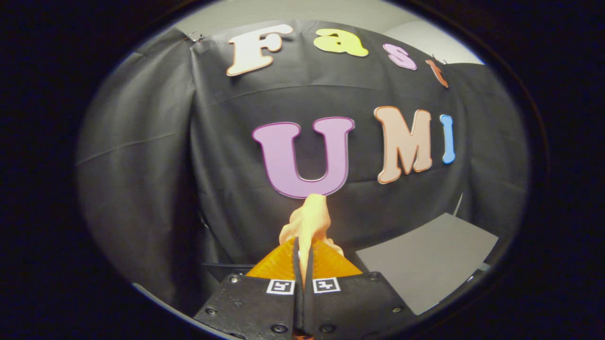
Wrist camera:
Input: Please estimate how far pixel 388,113 lies from the black cloth wall at pixel 227,155.
A: 0.591 meters B: 0.847 meters
Output: A: 0.591 meters
Input: Please compare the black cloth wall at pixel 227,155 and pixel 180,157 and say which is nearer to the camera.
A: pixel 180,157 B: the black cloth wall at pixel 227,155
Output: A: pixel 180,157
Input: How far is it from pixel 180,157 over to pixel 345,101?
A: 0.069 meters B: 0.274 meters C: 0.546 meters D: 0.138 meters
Output: C: 0.546 meters
